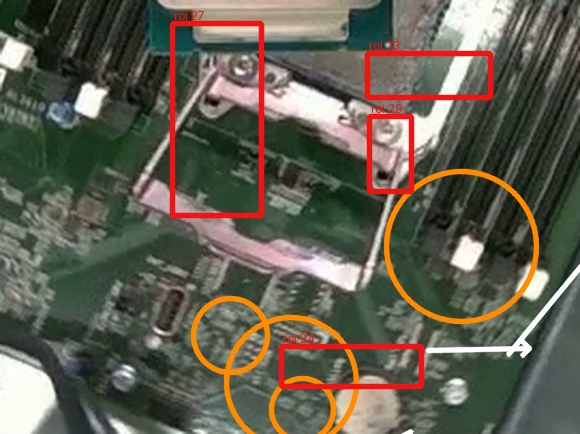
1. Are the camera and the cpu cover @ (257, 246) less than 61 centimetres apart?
Yep.
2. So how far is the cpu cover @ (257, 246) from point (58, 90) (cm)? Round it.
7 centimetres.
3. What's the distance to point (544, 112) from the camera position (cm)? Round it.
26 centimetres.
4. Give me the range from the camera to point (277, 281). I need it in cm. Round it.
26 centimetres.
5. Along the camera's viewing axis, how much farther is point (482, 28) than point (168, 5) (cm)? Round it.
9 centimetres.
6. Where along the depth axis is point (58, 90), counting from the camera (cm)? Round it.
24 centimetres.
